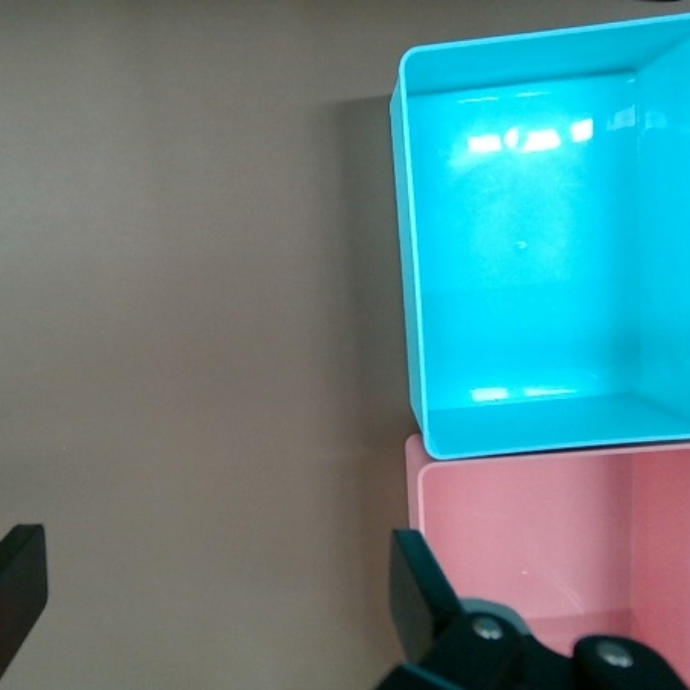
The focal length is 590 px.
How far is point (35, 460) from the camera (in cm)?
59.7
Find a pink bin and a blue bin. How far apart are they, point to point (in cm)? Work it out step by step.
Pink bin: pixel (593, 542), depth: about 57.9 cm
Blue bin: pixel (566, 155), depth: about 53.4 cm
Difference in the image plane: about 37.5 cm
Depth difference = 57.9 - 53.4 = 4.5 cm
Distance = sqrt(difference in the image plane^2 + depth difference^2) = sqrt(37.5^2 + 4.5^2) = 37.8 cm
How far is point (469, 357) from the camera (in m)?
0.563
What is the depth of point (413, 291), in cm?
47.5
